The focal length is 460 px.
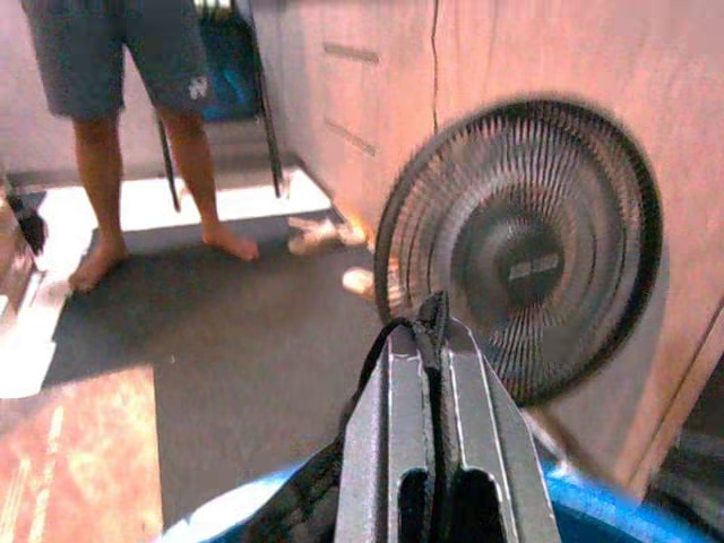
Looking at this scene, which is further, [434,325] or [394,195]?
[394,195]

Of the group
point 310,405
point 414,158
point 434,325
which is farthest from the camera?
point 310,405

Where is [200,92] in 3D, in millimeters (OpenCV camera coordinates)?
(-405, -429, 1139)

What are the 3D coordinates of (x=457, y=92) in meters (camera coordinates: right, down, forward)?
(0.176, -0.333, 0.883)

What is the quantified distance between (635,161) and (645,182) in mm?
29

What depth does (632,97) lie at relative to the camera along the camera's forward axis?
558 mm

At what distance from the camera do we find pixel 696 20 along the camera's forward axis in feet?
1.581

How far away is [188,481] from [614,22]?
0.891 m

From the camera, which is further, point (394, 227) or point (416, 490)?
point (394, 227)

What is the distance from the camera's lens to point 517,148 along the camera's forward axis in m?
0.460

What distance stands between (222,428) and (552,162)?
69.5cm

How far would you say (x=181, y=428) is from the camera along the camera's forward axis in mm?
824

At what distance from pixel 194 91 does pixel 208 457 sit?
33.09 inches

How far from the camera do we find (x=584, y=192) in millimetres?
485

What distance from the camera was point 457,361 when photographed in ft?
0.276

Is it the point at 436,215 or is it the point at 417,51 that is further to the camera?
the point at 417,51

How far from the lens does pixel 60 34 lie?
3.171ft

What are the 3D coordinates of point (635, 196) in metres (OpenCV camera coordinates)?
(0.291, -0.076, 0.497)

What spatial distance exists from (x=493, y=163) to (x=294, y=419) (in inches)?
23.77

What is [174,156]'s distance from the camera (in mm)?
1256

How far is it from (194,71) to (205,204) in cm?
35.8

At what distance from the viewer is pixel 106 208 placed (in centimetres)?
121.2

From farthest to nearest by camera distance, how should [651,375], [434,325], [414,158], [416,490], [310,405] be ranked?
[310,405] > [651,375] > [414,158] > [434,325] > [416,490]
